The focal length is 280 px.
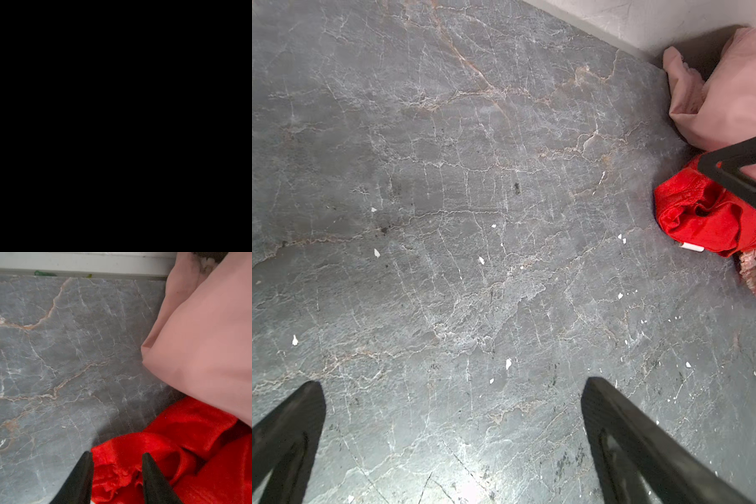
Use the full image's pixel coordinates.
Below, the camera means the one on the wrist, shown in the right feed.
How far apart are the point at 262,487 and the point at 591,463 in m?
0.22

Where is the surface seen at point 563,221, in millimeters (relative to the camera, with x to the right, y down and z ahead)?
(48, -25, 254)

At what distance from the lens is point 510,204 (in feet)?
0.72

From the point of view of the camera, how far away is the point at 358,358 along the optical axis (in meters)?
0.14

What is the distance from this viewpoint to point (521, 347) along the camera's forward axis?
0.21 m

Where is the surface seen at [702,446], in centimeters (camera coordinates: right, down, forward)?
(19.3, 18.2, 33.0)

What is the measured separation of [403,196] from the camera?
0.17m

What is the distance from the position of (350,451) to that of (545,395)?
0.13 metres

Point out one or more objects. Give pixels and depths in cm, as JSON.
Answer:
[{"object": "cloth", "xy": [707, 219], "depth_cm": 34.2}, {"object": "small white tag", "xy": [692, 247], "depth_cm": 37.1}]

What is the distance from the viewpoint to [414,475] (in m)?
0.15

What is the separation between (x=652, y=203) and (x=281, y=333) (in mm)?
360

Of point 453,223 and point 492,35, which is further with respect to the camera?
point 492,35

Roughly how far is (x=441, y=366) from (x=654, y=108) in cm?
38.3

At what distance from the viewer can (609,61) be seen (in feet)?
1.10

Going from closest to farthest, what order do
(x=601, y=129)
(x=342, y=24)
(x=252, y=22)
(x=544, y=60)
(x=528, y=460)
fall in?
(x=252, y=22) < (x=342, y=24) < (x=528, y=460) < (x=544, y=60) < (x=601, y=129)

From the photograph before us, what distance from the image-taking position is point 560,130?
268 millimetres

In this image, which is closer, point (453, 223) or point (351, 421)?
point (351, 421)

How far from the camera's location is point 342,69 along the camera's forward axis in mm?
154
